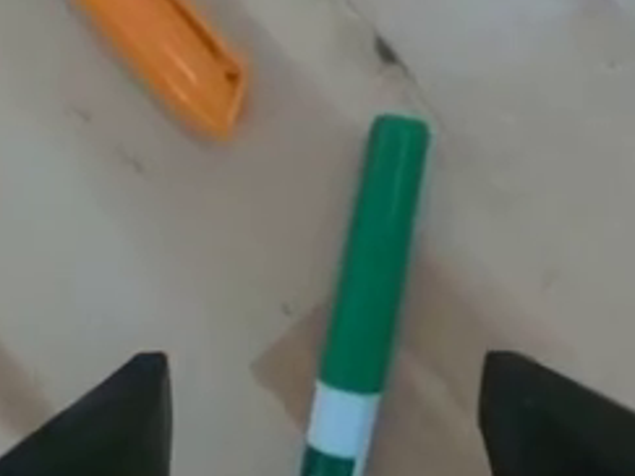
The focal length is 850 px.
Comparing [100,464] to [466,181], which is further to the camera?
[466,181]

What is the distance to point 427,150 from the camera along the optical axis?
15.0 cm

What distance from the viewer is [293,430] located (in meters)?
0.154

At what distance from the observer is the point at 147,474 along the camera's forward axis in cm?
8.8

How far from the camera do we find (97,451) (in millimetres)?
76

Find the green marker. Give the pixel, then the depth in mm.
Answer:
(351, 375), 145 mm

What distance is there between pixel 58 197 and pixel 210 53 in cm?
4.0

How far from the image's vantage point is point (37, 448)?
0.248 ft

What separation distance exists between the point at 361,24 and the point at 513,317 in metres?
0.057

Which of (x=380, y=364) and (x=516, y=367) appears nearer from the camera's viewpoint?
(x=516, y=367)

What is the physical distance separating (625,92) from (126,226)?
90mm

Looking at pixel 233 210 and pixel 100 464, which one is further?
pixel 233 210

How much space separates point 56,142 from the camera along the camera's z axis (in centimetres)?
15.4

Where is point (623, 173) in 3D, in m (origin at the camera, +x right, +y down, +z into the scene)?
(0.051, -0.011, 0.148)

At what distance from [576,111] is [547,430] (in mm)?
75

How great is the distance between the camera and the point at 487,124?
0.149m

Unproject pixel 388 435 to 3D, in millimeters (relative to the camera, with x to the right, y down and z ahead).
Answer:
(12, 35, 153)

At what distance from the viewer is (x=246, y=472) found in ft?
0.510
